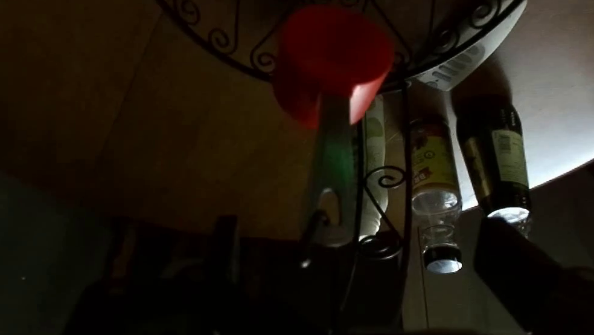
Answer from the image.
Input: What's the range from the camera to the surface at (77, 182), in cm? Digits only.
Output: 79.7
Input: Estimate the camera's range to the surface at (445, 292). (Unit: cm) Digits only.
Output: 119.3
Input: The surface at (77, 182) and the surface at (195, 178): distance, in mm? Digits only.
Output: 236
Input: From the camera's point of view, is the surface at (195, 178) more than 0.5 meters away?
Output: Yes
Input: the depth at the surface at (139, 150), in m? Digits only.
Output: 0.703
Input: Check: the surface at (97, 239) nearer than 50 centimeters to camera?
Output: No
